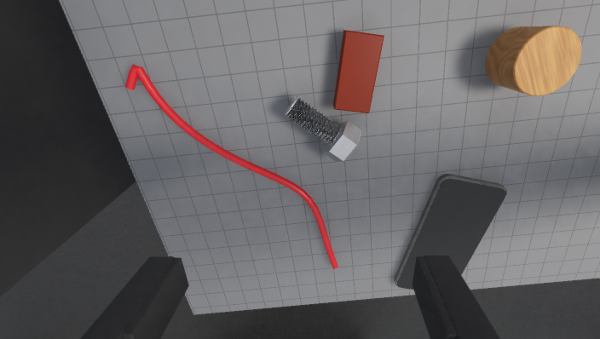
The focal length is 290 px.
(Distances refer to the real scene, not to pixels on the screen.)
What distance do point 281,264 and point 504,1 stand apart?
1.051 feet

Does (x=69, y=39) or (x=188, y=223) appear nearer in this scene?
(x=188, y=223)

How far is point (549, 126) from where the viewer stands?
249mm

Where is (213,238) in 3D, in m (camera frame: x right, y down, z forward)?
(-0.091, 0.074, 0.323)

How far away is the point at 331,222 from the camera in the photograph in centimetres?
30.7

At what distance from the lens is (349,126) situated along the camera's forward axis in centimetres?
24.0

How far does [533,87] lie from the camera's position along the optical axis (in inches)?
7.82

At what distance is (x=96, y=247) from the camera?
124.1 cm

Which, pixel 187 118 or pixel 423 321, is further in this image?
pixel 423 321

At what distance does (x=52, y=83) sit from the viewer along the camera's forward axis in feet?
1.98

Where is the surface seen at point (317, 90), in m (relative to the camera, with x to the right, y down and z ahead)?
(0.016, -0.067, 0.248)

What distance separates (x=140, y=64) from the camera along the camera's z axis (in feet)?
0.81

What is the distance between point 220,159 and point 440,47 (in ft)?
0.70

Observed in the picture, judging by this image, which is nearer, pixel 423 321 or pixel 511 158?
pixel 511 158

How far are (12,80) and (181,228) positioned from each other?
0.46 meters

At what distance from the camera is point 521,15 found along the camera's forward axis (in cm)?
21.3

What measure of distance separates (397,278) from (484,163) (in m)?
0.16
